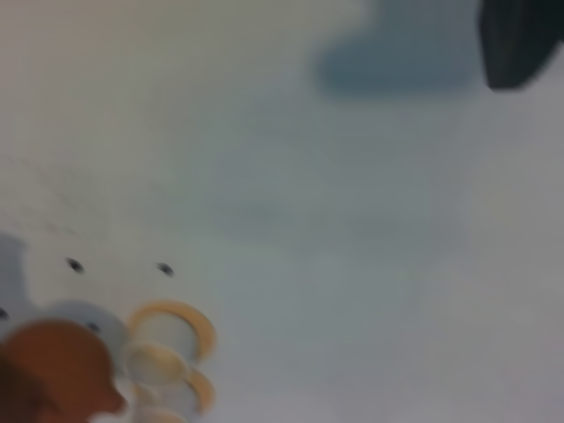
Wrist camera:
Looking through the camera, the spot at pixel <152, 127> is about 234 millimetres away.
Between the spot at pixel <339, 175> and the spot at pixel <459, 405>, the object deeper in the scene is the spot at pixel <459, 405>.
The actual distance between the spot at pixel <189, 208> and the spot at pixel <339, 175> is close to 90 millimetres.
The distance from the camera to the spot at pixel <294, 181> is 239 millimetres.
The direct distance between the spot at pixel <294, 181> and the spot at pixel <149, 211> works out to 91 millimetres.
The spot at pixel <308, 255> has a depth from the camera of 261 millimetres.
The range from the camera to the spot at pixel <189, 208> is 256 millimetres.
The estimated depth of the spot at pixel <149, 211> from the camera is 261 millimetres.
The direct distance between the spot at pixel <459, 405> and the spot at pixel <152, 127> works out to 274 millimetres.
